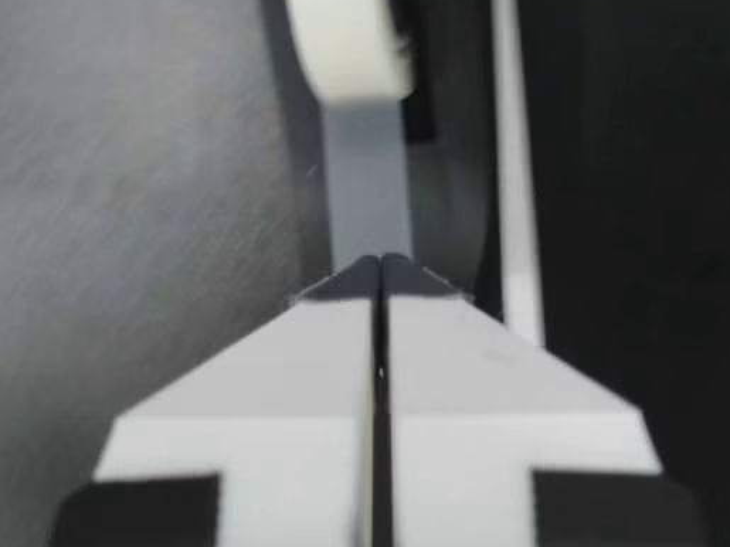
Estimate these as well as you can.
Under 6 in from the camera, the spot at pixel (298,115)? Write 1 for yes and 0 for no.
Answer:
0
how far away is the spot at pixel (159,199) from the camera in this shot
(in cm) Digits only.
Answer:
27.5
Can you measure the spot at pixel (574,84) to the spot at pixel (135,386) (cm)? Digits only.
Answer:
16.3
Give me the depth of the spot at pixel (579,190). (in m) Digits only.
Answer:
0.244
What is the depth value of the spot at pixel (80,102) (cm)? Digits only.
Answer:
27.5
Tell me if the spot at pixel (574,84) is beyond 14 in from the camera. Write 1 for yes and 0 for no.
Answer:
0
